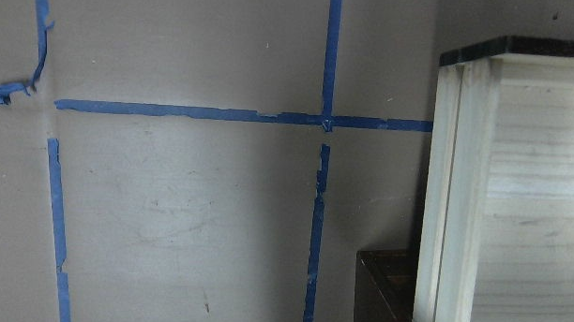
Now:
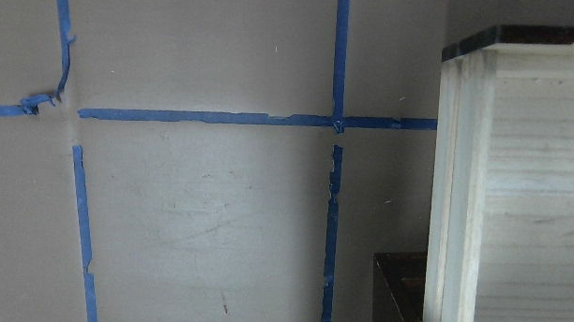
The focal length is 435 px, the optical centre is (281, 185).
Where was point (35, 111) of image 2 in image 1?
[6, 101]
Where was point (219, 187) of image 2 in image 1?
[204, 184]
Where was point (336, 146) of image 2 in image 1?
[323, 145]
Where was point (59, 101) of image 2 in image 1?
[34, 91]
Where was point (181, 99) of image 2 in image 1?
[167, 93]
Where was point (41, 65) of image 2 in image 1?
[15, 51]
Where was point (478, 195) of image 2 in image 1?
[479, 198]
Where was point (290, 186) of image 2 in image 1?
[276, 184]
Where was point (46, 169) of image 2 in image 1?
[18, 163]
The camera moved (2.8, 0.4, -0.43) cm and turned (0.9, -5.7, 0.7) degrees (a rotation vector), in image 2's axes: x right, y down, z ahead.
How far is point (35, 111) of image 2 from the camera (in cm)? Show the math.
Match in image 1: (6, 101)
Lens distortion: small
Corrected for the turn = (6, 101) rotated by (-0.9, 5.7, -0.7) degrees = (63, 115)
Disparity in x = 63 - 35 = 28 px
Pixels from centre = 63 - 281 = -218 px
Depth = (focal length * move right - pixels from centre * move ahead) / disparity = (435 * 2.8 - (-218) * (-0.43)) / 28 = (1218 - 93.74) / 28 = 1124.26 / 28 = 40.2 cm
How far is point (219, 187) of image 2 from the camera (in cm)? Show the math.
Match in image 1: (204, 184)
Lens distortion: small
Corrected for the turn = (204, 184) rotated by (-0.9, 5.7, -0.7) degrees = (248, 191)
Disparity in x = 248 - 219 = 29 px
Pixels from centre = 248 - 281 = -33 px
Depth = (focal length * move right - pixels from centre * move ahead) / disparity = (435 * 2.8 - (-33) * (-0.43)) / 29 = (1218 - 14.19) / 29 = 1203.81 / 29 = 41.5 cm
